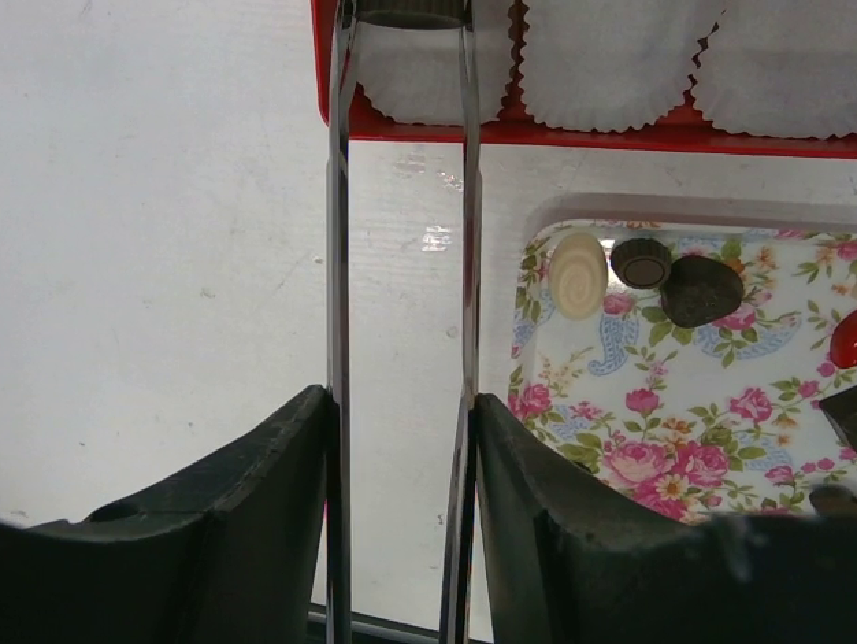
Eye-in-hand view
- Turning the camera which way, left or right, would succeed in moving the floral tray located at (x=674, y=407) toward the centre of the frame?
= right
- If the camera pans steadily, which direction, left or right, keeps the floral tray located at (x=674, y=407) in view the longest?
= right
